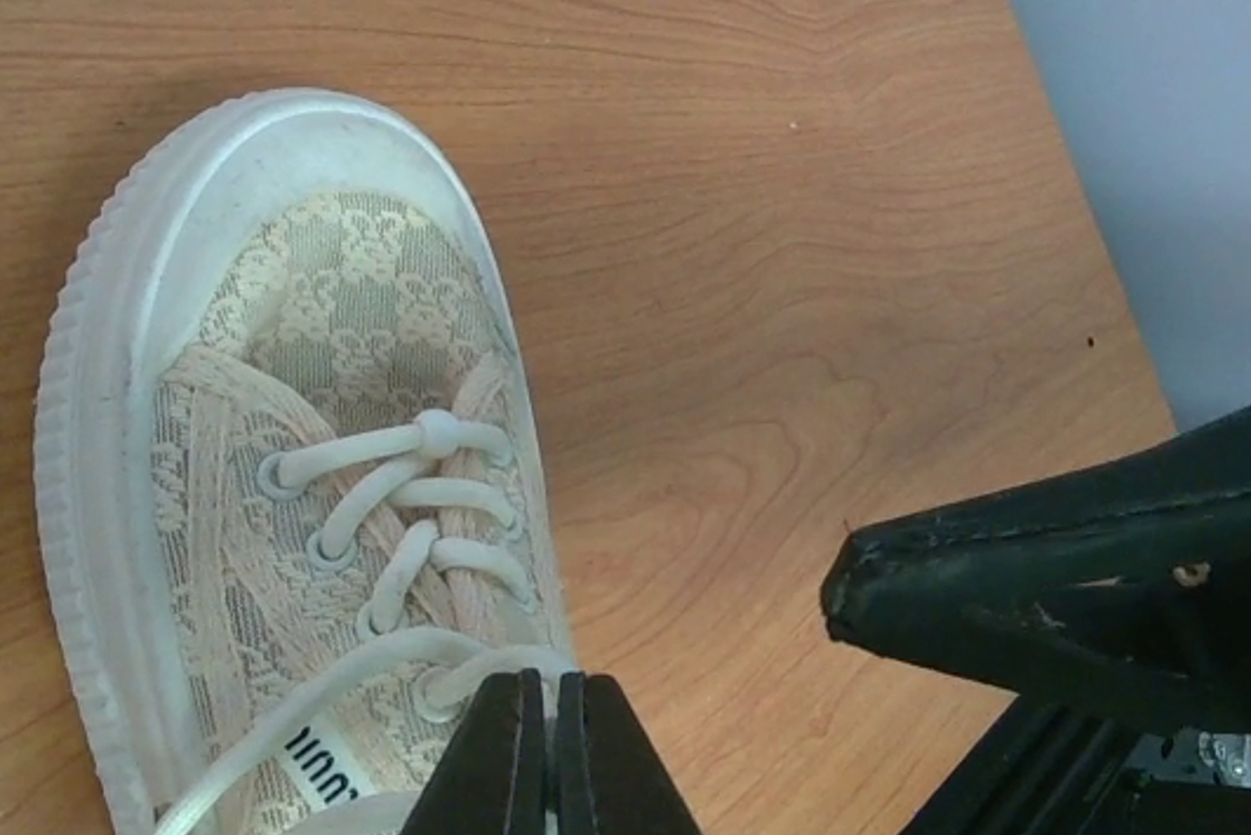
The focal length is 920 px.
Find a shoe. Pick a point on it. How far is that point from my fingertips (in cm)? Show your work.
Where the fingertips would meet: pixel (553, 731), depth ≈ 9.5 cm
Shoe: pixel (297, 525), depth ≈ 16.2 cm
Forward = object depth - fingertip depth = 16.2 - 9.5 = 6.7 cm
Right of the fingertips ≈ -4.5 cm
Down from the fingertips ≈ -1.2 cm
Total distance = √(forward² + right² + down²) = √(6.7² + (-4.5)² + (-1.2)²) = 8.2 cm
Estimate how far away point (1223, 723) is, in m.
0.128
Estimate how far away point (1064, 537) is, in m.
0.098
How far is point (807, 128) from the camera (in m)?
0.385
